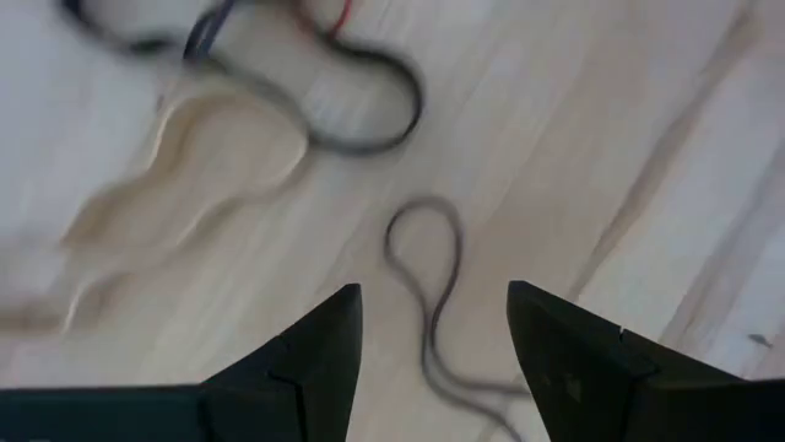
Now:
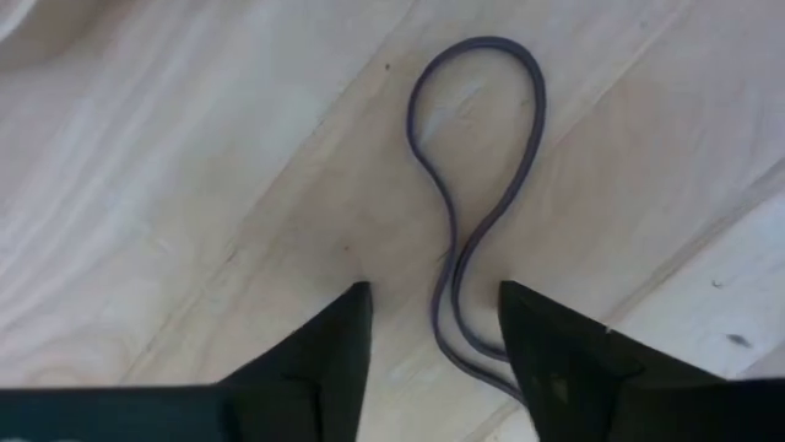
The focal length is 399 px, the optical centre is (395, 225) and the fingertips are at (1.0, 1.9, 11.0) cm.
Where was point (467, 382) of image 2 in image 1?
[449, 413]
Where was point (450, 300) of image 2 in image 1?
[431, 353]
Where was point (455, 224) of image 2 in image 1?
[424, 303]
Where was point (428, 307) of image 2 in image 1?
[420, 359]
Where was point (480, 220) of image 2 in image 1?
[438, 299]
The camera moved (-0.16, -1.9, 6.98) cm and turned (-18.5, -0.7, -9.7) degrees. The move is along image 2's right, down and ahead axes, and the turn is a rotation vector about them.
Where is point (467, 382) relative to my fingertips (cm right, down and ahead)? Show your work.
Same point in image 1: (449, 413)
Lens distortion: small
With the camera's turn undone = (449, 413) rotated by (18.5, 0.7, 9.7) degrees = (430, 279)
Parallax in y = 279 - 382 = -103 px
Pixels from centre = 279 - 225 = 54 px
Depth = (focal length · move down - pixels from centre · move ahead) / parallax = (399 · (-1.9) - 54 · 6.98) / (-103) = (-758.1 - 376.92) / (-103) = -1135.02 / (-103) = 11.0 cm
Right of the camera = (x - centre x) · depth / focal length = (467 - 395) · 11.0 / 399 = 2.0 cm
Down from the camera = (y - centre y) · depth / focal length = (382 - 225) · 11.0 / 399 = 4.3 cm
From the fingertips = (right, down, depth) - fingertips = (2.0, 4.3, 11.0) - (1.0, 1.9, 11.0) = (1.0, 2.4, 0.0) cm
Between the fingers? no
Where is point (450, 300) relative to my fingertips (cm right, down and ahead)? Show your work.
Same point in image 1: (431, 353)
Lens distortion: small
With the camera's turn undone = (431, 353) rotated by (18.5, 0.7, 9.7) degrees = (424, 225)
Parallax in y = 225 - 300 = -75 px
Pixels from centre = 225 - 225 = 0 px
Depth = (focal length · move down - pixels from centre · move ahead) / parallax = (399 · (-1.9) - 0 · 6.98) / (-75) = (-758.1 - 0) / (-75) = -758.1 / (-75) = 10.1 cm
Right of the camera = (x - centre x) · depth / focal length = (450 - 395) · 10.1 / 399 = 1.4 cm
Down from the camera = (y - centre y) · depth / focal length = (300 - 225) · 10.1 / 399 = 1.9 cm
From the fingertips = (right, down, depth) - fingertips = (1.4, 1.9, 10.1) - (1.0, 1.9, 11.0) = (0.4, 0.0, -0.9) cm
Between the fingers? yes
